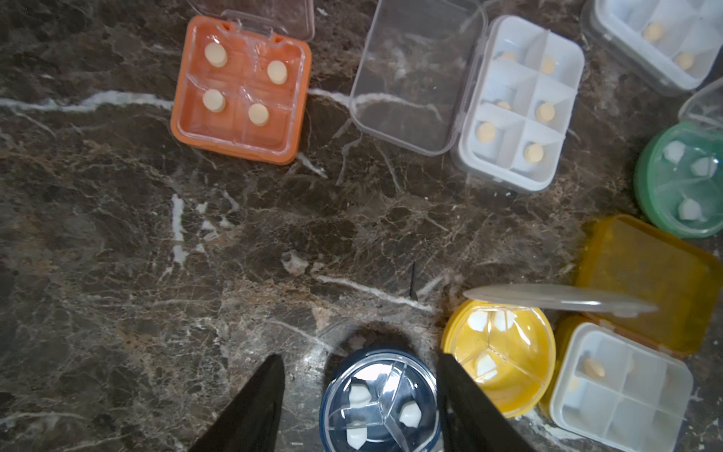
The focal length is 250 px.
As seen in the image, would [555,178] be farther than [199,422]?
Yes

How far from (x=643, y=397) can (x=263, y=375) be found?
0.897ft

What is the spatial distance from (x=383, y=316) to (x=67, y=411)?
192 millimetres

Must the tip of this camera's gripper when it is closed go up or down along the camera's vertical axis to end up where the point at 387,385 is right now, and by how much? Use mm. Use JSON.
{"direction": "down", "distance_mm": 44}

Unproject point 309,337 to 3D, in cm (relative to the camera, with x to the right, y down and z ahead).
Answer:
(-3.1, 6.6, 16.1)

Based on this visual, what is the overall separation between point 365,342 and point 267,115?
14.3cm

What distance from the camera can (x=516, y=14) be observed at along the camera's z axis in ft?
0.57

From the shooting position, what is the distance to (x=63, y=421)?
0.15 meters

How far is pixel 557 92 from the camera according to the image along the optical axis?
164mm

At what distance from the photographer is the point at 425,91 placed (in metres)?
0.17

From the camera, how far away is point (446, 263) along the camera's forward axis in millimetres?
170

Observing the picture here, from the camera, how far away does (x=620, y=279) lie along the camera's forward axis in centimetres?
18.4

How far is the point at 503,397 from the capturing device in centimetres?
16.3

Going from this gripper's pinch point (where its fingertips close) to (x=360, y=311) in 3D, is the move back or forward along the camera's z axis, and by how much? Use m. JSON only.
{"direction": "forward", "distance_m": 0.069}

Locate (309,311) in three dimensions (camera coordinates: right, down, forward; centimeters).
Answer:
(-3.1, 5.1, 16.1)

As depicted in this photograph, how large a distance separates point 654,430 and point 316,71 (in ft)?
1.11

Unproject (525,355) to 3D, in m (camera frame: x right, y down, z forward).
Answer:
(0.112, 0.081, 0.169)

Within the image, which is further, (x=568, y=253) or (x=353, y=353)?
(x=568, y=253)

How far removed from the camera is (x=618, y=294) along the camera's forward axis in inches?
7.16

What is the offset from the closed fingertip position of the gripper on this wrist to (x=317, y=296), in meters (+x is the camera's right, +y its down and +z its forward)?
(-0.026, -0.009, 0.066)

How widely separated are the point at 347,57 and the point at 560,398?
0.829 ft

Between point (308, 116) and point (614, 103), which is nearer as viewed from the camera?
point (308, 116)

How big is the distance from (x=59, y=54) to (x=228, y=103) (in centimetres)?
10.1

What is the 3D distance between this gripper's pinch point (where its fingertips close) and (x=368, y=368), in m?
0.07

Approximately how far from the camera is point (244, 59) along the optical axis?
5.75 inches
